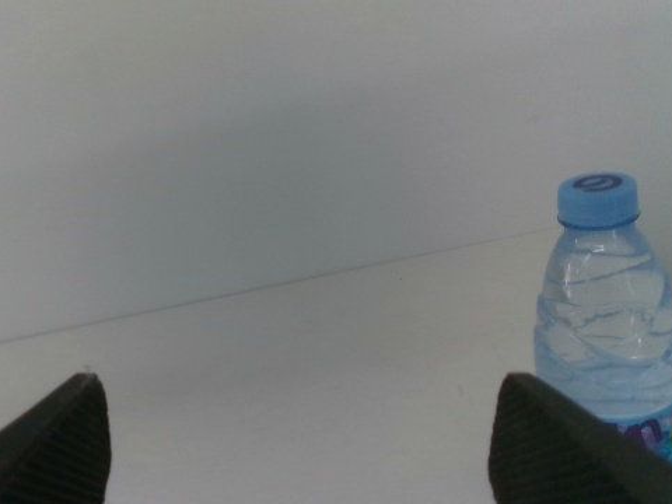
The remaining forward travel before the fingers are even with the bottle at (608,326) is 15.0 cm.
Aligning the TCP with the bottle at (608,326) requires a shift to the right.
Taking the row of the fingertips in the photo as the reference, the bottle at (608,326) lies above it.
